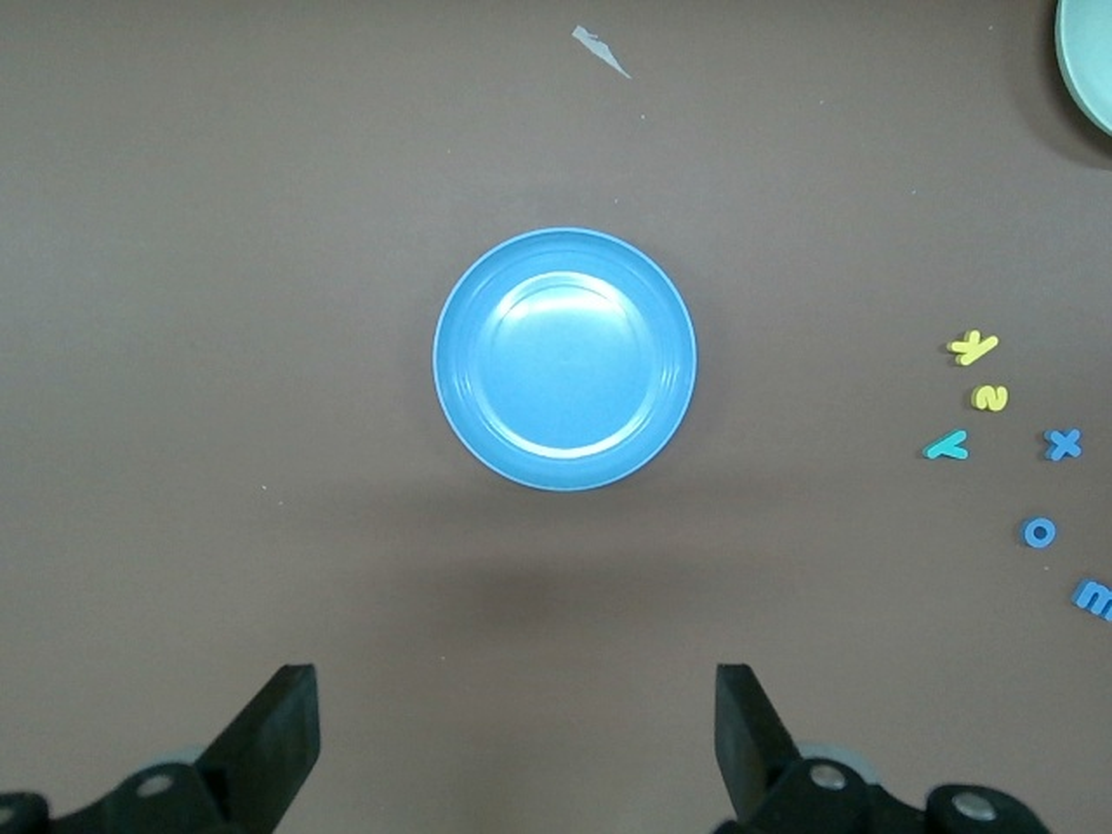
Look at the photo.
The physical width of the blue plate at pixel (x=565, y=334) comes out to 20 centimeters.
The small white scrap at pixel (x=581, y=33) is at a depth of 50 centimeters.
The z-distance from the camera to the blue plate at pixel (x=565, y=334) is 52 centimeters.
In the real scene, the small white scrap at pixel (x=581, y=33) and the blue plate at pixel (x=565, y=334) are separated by 22 centimeters, point to point.
